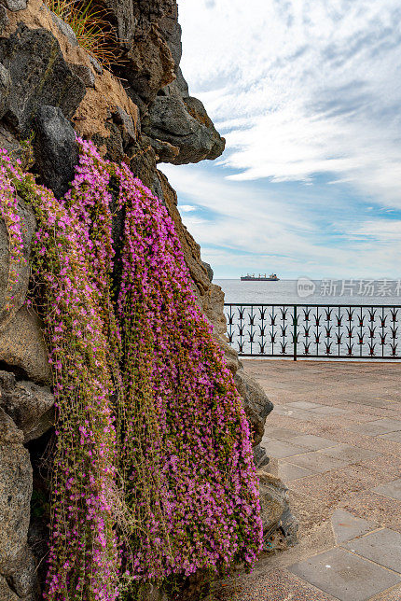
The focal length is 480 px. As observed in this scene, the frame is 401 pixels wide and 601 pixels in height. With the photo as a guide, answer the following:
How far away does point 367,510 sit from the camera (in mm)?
3940

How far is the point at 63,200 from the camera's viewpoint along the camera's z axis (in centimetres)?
247

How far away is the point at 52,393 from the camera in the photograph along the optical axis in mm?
2150

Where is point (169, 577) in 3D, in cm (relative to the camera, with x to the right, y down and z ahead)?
(-18, 160, 285)

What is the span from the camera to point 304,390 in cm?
827

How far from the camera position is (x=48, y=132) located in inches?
93.8

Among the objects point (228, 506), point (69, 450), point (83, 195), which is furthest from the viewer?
point (228, 506)

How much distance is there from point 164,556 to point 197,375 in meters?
1.02

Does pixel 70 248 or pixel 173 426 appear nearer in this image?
pixel 70 248

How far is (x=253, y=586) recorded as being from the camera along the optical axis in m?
3.00

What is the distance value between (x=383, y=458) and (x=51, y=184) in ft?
14.2

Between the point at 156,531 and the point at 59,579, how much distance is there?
0.67 m

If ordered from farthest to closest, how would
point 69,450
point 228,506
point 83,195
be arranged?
point 228,506 → point 83,195 → point 69,450

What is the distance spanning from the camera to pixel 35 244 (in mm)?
2118

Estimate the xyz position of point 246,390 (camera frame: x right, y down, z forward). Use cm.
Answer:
(34, 66, 358)

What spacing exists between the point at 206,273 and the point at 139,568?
7.30 feet

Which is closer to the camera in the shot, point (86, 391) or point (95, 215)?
point (86, 391)

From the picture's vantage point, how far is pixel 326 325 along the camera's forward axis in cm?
1191

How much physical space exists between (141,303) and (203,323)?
579 mm

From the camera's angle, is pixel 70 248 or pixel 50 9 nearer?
pixel 70 248

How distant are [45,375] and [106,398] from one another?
36 cm

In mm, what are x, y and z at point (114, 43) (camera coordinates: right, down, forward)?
(-593, -1766, 3267)

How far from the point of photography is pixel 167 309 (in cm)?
293
